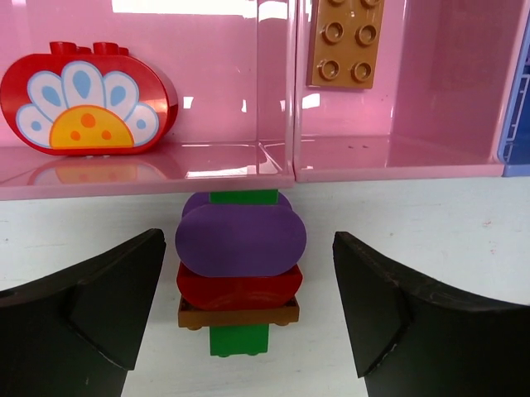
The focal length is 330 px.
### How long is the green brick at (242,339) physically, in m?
0.03 m.

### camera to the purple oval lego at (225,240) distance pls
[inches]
6 in.

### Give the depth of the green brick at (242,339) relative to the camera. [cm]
17 cm.

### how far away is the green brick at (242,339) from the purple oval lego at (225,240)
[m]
0.06 m.

